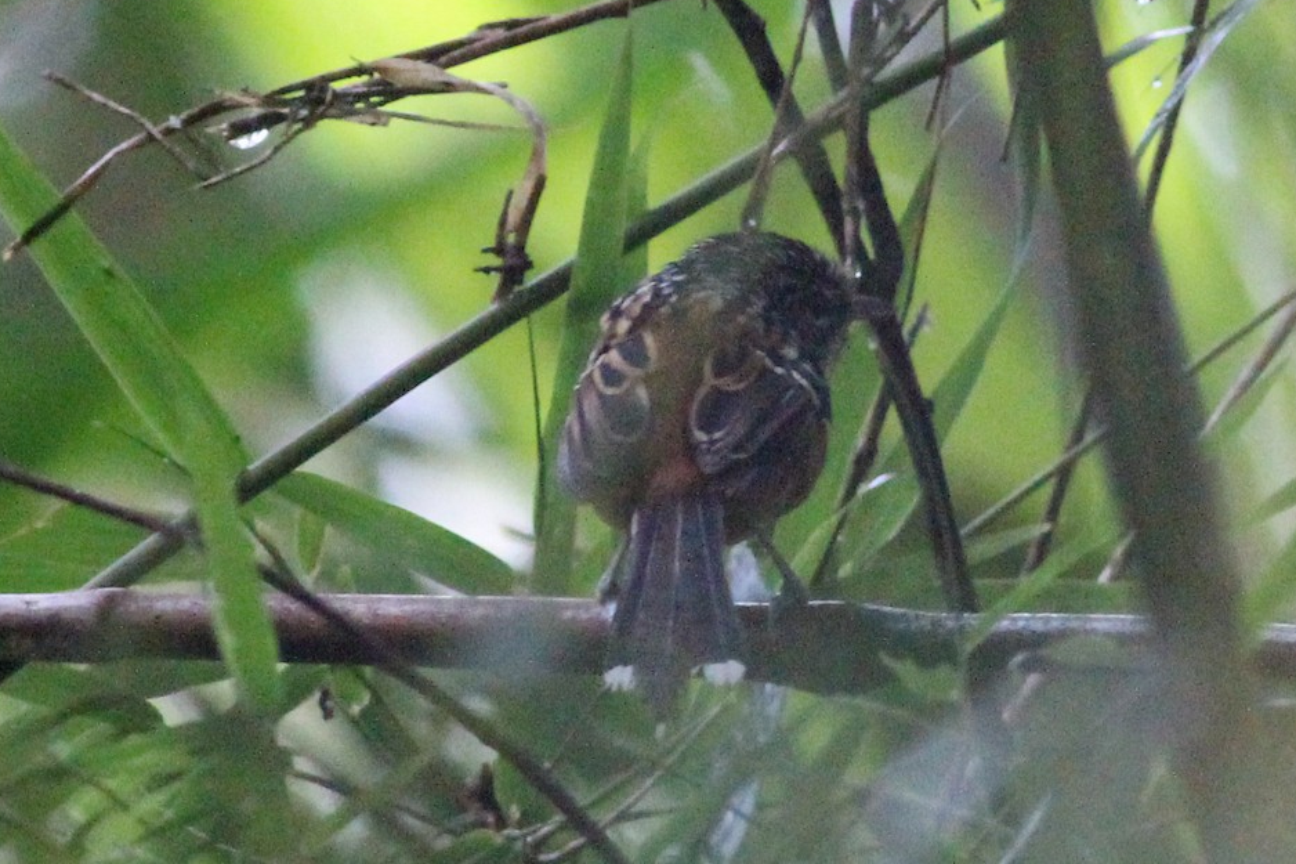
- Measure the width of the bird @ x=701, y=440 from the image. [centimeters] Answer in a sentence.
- The real width of the bird @ x=701, y=440 is roughly 5.4 cm.
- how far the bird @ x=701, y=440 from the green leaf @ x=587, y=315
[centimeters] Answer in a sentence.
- The bird @ x=701, y=440 and the green leaf @ x=587, y=315 sit about 6.7 cm from each other.
